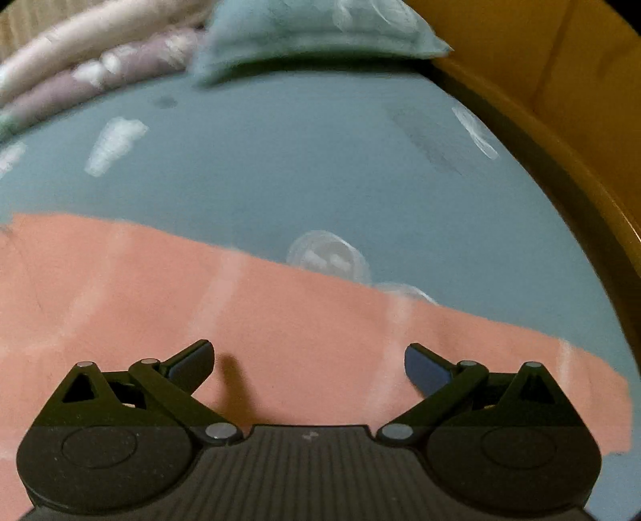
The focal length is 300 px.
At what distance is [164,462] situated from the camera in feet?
0.144

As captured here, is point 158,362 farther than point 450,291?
No

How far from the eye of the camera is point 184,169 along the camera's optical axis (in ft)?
0.842

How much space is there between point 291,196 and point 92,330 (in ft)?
0.593

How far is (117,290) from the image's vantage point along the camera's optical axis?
0.176m

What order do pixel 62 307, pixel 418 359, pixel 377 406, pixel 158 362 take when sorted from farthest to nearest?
pixel 62 307
pixel 377 406
pixel 418 359
pixel 158 362

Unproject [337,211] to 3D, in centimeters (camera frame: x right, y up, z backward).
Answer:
(1.9, 5.0, -22.6)

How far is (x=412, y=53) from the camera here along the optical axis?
37.9 centimetres

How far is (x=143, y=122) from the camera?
0.325m

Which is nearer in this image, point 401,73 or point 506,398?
point 506,398

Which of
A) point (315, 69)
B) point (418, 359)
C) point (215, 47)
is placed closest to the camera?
point (418, 359)

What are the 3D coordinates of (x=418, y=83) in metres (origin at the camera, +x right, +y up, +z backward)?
(0.178, 0.324, -0.400)

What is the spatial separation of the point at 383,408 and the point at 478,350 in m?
0.068

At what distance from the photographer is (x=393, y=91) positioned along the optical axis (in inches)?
14.51

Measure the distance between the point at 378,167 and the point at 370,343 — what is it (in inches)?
6.78

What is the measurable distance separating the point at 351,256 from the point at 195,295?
0.106m

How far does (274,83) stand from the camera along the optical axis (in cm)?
37.5

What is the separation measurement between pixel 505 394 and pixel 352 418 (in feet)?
0.286

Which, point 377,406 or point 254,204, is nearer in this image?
point 377,406

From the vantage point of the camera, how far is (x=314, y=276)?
18.7cm

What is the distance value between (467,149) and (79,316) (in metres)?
0.406

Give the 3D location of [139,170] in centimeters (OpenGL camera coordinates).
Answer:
(-18.1, 11.1, -26.1)

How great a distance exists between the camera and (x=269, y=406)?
0.139 metres
